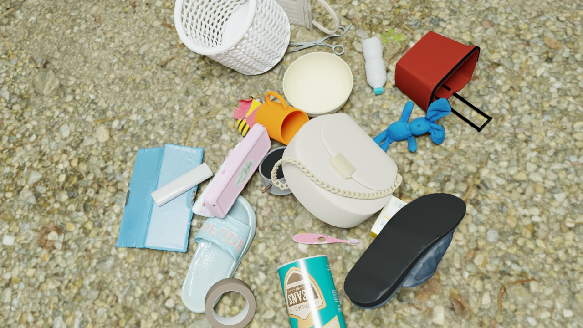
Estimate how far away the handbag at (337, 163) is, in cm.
80.2
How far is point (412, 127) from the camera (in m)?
0.830
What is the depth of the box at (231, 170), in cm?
84.6
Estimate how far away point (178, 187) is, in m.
0.869
